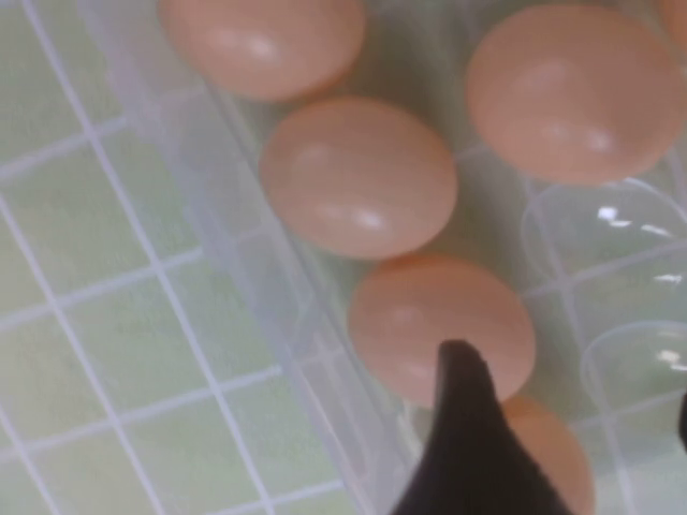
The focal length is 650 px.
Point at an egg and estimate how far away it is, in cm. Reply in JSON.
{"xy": [359, 177], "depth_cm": 16.4}
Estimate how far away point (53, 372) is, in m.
0.24
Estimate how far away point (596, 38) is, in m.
0.15
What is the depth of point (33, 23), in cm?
20.5
